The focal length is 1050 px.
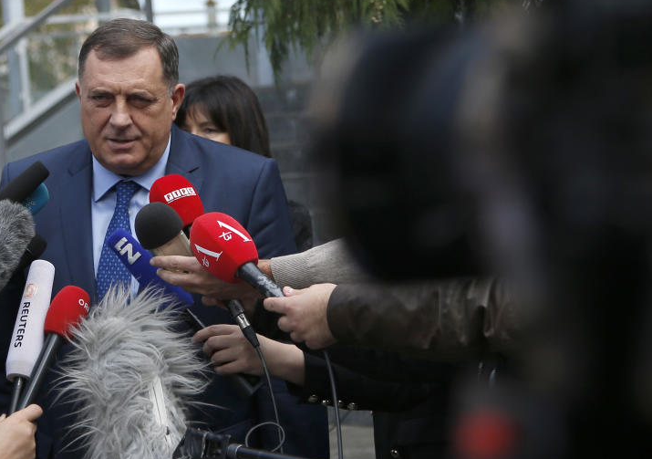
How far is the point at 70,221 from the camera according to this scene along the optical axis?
9.21ft

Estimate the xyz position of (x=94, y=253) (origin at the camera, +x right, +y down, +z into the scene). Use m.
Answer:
(-0.62, 0.06, 2.80)

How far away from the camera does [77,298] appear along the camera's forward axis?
2.39 meters

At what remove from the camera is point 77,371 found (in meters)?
2.29

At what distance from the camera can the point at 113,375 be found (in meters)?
2.22

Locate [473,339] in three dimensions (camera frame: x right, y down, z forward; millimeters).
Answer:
(255, 191, 1808)

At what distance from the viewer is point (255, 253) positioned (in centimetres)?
217

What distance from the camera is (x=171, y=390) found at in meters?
2.30

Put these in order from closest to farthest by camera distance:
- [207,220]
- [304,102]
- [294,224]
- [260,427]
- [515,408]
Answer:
[515,408] < [207,220] < [260,427] < [294,224] < [304,102]

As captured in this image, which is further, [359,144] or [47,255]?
[47,255]

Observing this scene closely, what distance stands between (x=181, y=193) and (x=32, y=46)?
5989 millimetres

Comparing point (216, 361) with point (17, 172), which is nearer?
point (216, 361)

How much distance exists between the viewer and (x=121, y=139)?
2.83m

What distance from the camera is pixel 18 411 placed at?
2.27 meters

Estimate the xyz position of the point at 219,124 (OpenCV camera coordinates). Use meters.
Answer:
(-0.42, -0.42, 4.16)

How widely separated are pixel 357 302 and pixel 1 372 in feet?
4.20

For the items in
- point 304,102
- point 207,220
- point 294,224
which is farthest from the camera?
point 304,102

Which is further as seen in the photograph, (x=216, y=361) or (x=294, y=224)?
(x=294, y=224)

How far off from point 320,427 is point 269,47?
90.8 inches

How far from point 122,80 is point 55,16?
5370 mm

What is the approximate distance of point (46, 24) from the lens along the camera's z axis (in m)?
7.94

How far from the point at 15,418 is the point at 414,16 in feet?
6.50

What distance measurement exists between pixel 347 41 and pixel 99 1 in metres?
8.04
